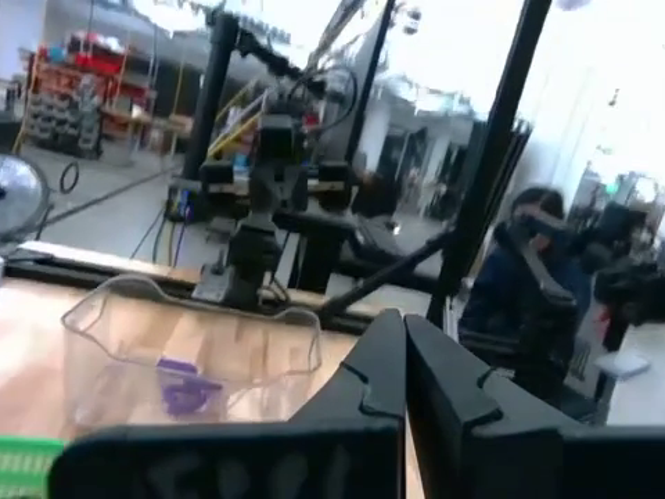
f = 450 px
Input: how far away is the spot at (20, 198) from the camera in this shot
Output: 2860 millimetres.
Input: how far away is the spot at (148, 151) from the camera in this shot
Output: 4516 millimetres.
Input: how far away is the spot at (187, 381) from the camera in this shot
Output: 479 millimetres.
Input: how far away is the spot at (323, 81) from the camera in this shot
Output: 1167 millimetres.
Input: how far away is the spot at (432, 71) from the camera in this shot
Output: 3709 millimetres.
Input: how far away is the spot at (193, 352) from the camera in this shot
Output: 559 millimetres.
